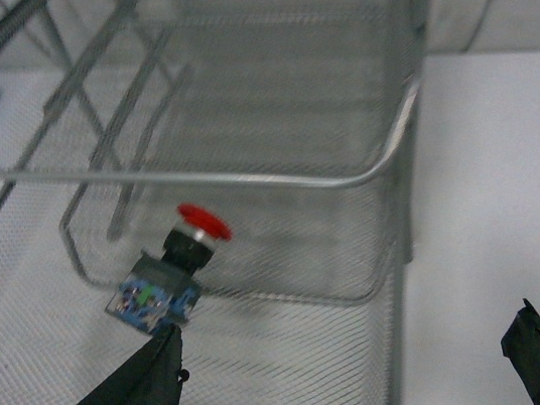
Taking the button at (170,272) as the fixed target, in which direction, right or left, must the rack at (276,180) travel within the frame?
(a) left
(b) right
(a)
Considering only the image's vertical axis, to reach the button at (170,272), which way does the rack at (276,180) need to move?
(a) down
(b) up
(a)
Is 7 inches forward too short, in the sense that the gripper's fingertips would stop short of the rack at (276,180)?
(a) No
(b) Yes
(a)
